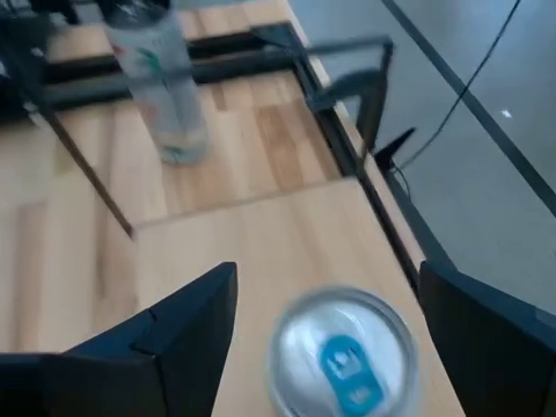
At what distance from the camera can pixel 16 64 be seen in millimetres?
438

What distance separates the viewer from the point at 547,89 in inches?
68.61

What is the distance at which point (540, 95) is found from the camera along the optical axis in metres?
1.723

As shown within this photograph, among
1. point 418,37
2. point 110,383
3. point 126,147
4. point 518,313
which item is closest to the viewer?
point 110,383

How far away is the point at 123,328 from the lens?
6.8 cm

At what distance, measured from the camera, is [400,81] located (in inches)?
71.19

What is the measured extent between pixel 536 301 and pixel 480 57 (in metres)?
1.328

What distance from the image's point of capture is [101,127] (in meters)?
0.447

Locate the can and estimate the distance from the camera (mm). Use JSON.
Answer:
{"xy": [343, 350], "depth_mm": 126}

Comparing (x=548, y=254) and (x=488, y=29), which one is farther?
(x=488, y=29)

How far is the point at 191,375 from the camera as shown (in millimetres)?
73

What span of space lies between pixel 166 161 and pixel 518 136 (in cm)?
167.4

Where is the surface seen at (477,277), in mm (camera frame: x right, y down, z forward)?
(673, 232, 1226)

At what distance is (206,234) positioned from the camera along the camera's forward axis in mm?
310

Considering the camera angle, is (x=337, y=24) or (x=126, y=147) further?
(x=337, y=24)

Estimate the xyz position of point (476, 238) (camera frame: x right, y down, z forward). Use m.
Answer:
(0.714, 0.106, 1.310)

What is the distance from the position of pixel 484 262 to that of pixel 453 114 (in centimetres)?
74.4

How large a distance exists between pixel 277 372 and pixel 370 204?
0.726 ft
